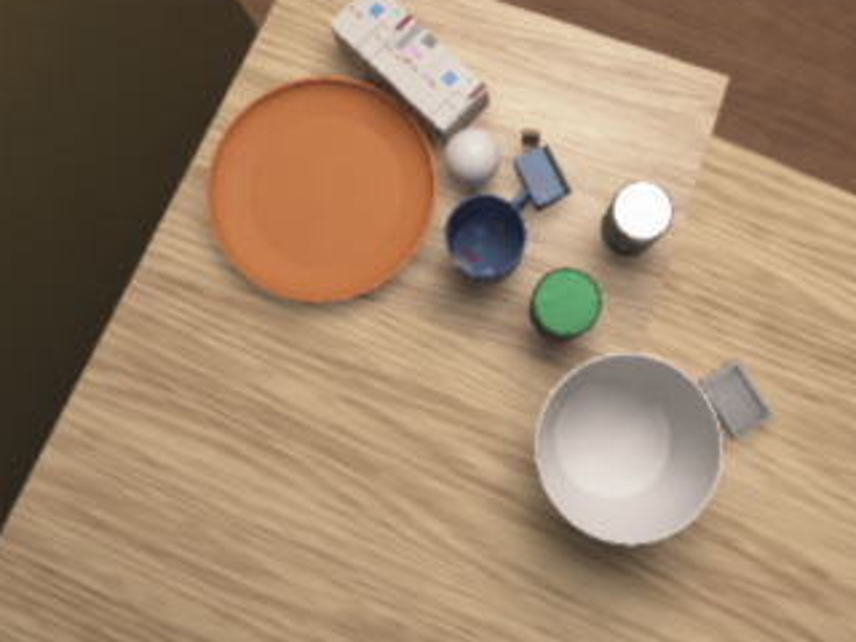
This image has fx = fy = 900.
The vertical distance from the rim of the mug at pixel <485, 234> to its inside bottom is 0.106 m.
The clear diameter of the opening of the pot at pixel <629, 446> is 0.182 m.
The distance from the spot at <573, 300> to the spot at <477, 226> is 0.179 m.
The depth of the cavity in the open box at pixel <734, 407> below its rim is 0.013 m.
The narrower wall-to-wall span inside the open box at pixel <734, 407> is 0.041 m.
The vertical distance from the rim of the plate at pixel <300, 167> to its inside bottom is 0.026 m.
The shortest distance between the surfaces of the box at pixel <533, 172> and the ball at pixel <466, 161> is 0.015 m.
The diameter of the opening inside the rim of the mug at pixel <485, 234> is 0.086 m.
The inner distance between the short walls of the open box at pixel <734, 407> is 0.065 m.
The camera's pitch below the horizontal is 84 deg.
